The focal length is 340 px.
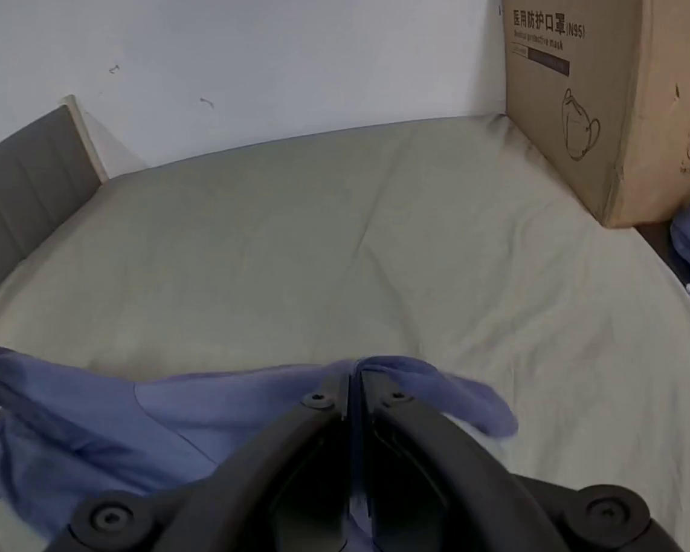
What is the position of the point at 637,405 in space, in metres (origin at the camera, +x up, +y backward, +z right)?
(-0.142, -0.245, 0.285)

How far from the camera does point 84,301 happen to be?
0.547 meters

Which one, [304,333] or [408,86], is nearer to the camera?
[304,333]

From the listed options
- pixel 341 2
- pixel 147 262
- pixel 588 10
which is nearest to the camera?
pixel 588 10

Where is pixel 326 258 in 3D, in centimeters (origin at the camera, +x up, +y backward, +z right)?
(2.6, -51.3, -2.8)

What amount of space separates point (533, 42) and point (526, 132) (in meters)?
0.237

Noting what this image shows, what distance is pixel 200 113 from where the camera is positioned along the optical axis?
3.241ft

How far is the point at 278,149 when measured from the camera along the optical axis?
92.8cm

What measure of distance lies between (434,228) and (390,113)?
58.8 cm

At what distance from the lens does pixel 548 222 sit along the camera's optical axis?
47.6 centimetres

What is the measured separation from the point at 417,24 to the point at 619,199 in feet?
2.329

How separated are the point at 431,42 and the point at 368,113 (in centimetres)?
28.3

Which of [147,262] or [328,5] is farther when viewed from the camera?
[328,5]

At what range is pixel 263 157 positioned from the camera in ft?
2.942

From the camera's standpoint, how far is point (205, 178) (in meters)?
0.869

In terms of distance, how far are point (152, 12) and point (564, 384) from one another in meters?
1.329

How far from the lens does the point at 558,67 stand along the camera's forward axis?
19.09 inches

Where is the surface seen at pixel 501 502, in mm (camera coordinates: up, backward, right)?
(-41, -49, 27)

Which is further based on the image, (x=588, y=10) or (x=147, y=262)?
(x=147, y=262)

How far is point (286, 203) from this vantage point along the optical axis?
0.666m

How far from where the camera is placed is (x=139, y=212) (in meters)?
0.802

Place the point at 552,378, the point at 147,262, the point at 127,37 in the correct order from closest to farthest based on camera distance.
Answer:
the point at 552,378
the point at 147,262
the point at 127,37

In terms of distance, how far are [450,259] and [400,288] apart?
3.37 inches
